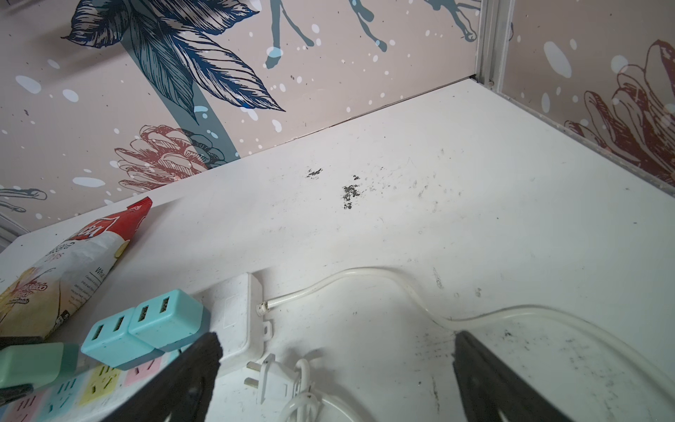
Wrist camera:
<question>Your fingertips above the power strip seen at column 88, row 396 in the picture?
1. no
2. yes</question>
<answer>2. yes</answer>
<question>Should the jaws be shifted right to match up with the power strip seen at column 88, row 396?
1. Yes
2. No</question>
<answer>2. No</answer>
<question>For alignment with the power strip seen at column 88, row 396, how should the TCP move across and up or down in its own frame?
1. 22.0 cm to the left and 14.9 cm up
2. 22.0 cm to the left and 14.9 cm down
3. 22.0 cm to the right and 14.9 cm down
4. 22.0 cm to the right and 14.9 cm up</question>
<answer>2. 22.0 cm to the left and 14.9 cm down</answer>
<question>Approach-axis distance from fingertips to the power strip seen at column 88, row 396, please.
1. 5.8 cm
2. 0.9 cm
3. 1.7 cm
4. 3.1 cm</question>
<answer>1. 5.8 cm</answer>
